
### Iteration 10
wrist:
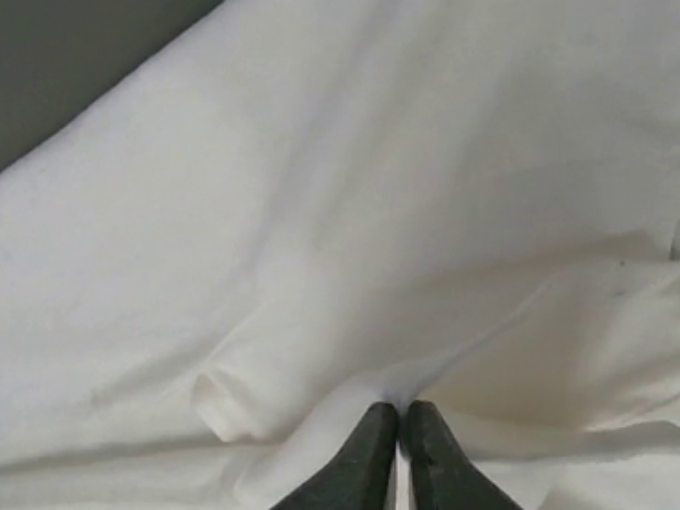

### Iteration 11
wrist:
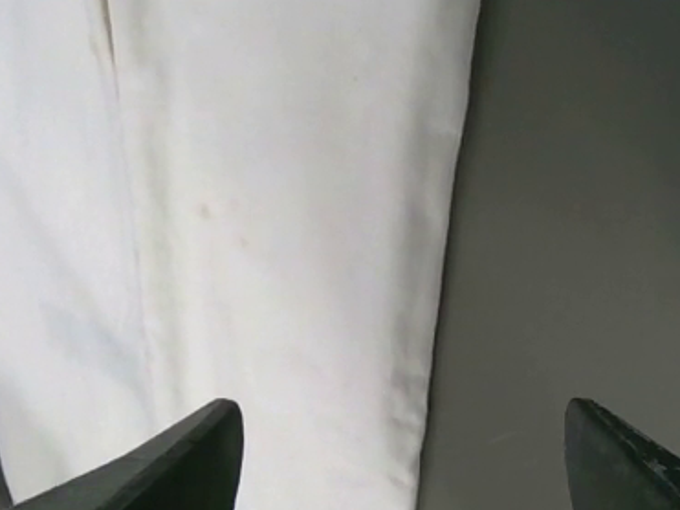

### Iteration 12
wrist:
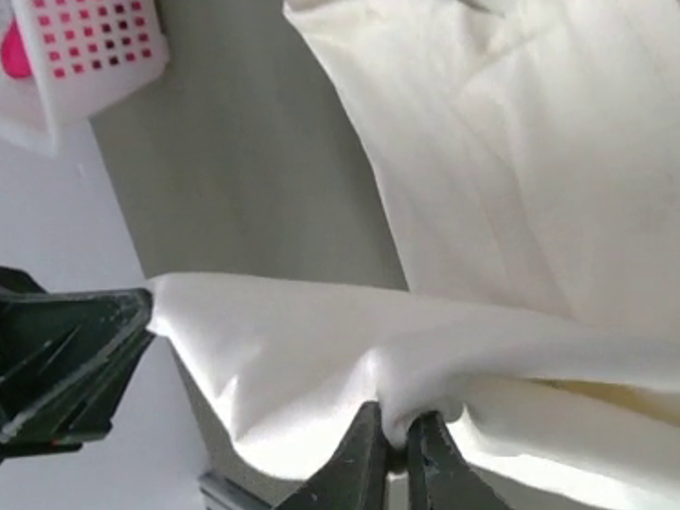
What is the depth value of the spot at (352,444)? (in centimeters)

11.3cm

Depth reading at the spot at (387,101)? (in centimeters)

36.1cm

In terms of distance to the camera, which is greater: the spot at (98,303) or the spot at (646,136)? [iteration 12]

The spot at (98,303)

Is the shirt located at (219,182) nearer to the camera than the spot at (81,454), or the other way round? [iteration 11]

The shirt located at (219,182)

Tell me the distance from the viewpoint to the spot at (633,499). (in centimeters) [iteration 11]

9.8cm

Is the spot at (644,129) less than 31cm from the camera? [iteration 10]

Yes

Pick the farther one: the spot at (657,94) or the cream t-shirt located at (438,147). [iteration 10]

The cream t-shirt located at (438,147)

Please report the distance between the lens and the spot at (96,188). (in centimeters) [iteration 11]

27.8cm

